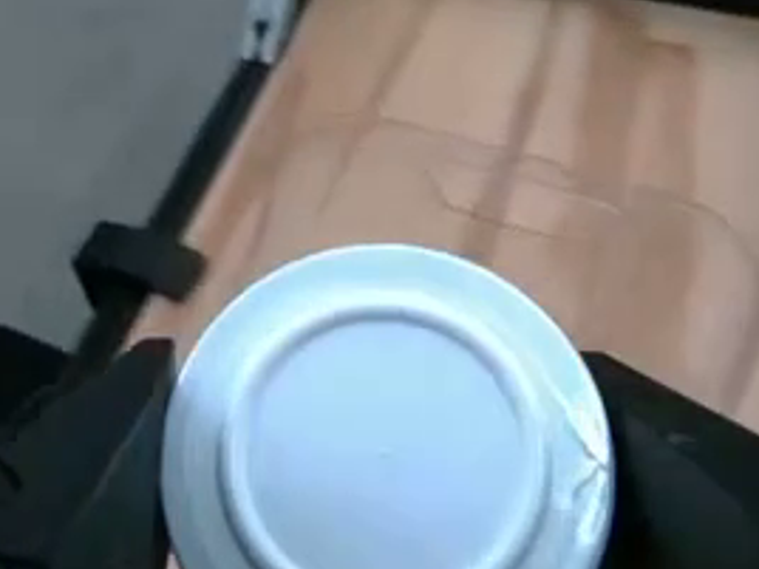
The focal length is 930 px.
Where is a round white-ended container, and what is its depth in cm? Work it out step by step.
Pixel: (380, 423)
Opposite edges: (170, 523), (607, 426)
Span in the image = sqrt((607 - 170)**2 + (523 - 426)**2) = 448 px
Physical span ~ 4.3 cm
Depth = focal length * physical span / span in the image = 930 * 4.3 / 448 = 8.9 cm
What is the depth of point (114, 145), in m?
1.562
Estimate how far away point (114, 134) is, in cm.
157.6
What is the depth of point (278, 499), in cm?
8.8
